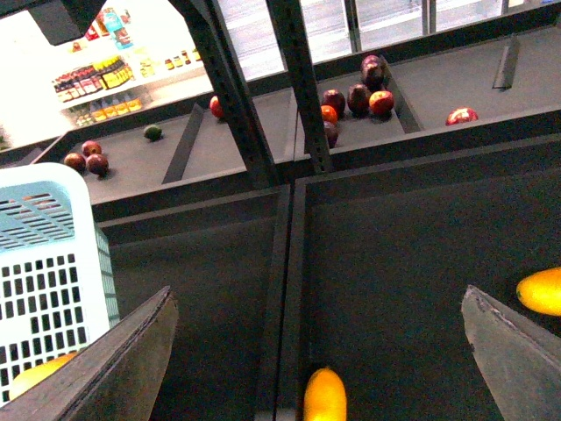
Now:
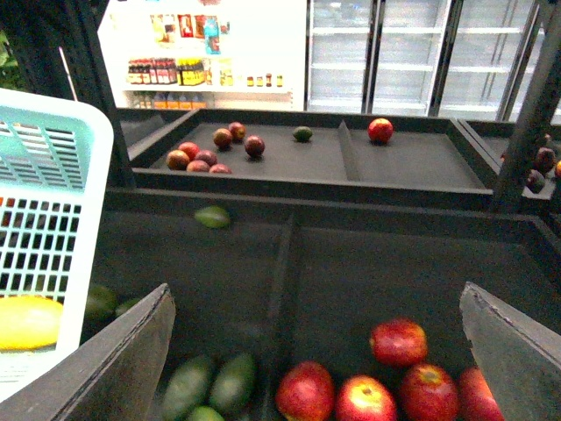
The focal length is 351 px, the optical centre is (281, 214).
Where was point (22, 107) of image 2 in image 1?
out of view
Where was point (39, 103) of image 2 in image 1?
[1, 179]
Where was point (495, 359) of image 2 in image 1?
on the gripper
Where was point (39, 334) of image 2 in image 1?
hidden
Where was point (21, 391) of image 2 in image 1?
on the gripper
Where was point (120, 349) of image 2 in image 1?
on the gripper
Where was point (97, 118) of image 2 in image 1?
[65, 174]
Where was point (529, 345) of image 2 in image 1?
on the gripper
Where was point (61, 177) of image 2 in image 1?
[62, 231]
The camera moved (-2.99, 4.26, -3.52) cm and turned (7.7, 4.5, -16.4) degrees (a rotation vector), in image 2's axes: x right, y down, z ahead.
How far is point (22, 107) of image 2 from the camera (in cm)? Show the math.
Match in image 1: out of view, so can't triangulate
Depth ≈ 33.8 cm
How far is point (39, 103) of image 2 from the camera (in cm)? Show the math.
Match in image 1: (1, 179)
Lens distortion: small
Without the rotation = (1, 179) rotated by (-7.7, -4.5, 16.4) degrees = (-24, 140)
Parallax in x = -24 − 39 = -63 px
Pixels from centre = -24 − 281 = -305 px
Depth = (focal length × move right − pixels from centre × move ahead) / parallax = (351 × (-2.99) − (-305) × (-3.52)) / (-63) = (-1049.49 − 1073.6) / (-63) = -2123.09 / (-63) = 33.7 cm
